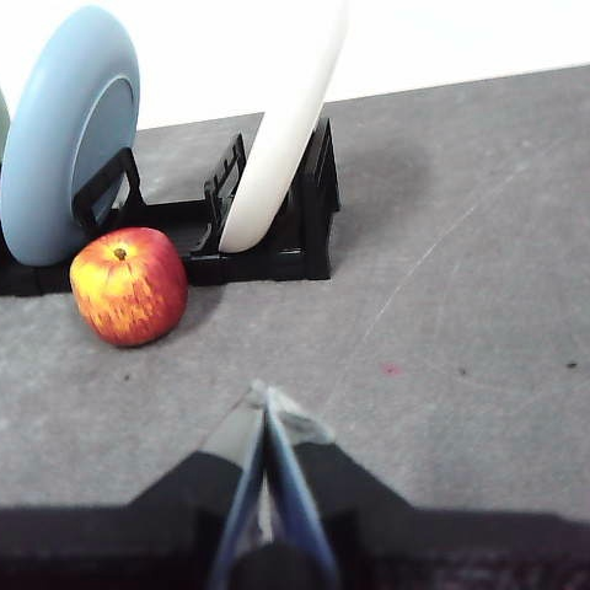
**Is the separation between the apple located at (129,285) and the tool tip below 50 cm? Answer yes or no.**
yes

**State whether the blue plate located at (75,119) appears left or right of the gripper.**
Left for the blue plate located at (75,119).

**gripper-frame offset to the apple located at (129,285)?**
Shift 0.080 m left, 0.042 m down and 0.192 m forward.

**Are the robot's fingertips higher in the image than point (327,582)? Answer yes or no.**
Yes.

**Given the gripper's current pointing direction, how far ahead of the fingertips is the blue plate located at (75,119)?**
0.254 m or so.

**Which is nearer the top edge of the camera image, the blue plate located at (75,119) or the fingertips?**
The blue plate located at (75,119) is closer to the top edge than the fingertips.

